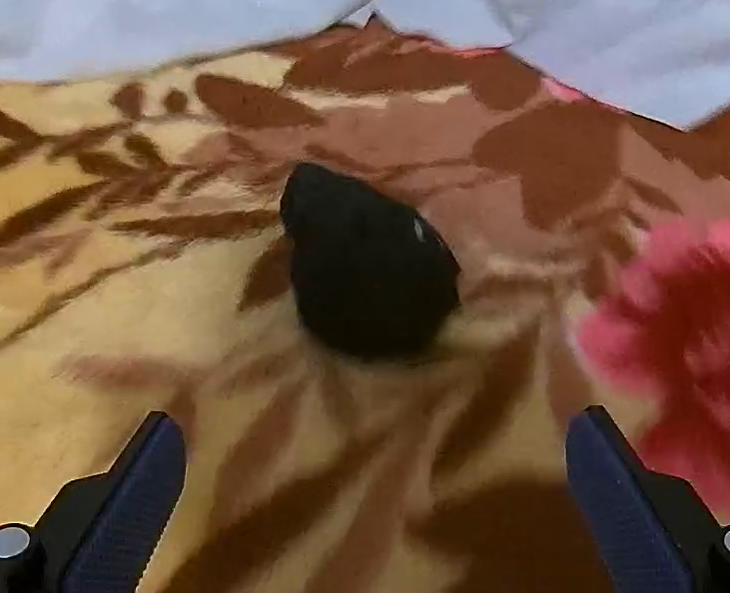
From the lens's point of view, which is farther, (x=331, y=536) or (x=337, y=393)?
(x=337, y=393)

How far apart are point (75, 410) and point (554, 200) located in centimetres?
22.6

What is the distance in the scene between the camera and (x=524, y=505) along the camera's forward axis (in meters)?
0.186

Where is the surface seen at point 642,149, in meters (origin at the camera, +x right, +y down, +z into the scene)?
(0.154, -0.081, 0.309)

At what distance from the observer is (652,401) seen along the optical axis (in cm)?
21.0

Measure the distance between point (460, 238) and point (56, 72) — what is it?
0.263m

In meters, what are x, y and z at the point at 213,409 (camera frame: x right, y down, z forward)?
(-0.051, 0.039, 0.201)

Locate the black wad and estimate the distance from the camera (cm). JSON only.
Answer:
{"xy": [368, 272], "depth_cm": 19.9}

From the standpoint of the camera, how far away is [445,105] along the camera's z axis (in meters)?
0.322

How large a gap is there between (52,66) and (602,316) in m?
0.337

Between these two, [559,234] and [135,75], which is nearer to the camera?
[559,234]

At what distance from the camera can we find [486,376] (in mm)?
215

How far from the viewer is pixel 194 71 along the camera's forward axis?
0.328 m

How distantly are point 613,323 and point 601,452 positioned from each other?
0.148 meters

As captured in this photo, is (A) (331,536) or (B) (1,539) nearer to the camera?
(B) (1,539)

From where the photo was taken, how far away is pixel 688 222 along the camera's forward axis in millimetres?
273

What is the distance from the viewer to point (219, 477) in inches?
7.34

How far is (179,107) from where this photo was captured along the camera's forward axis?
30.5 cm
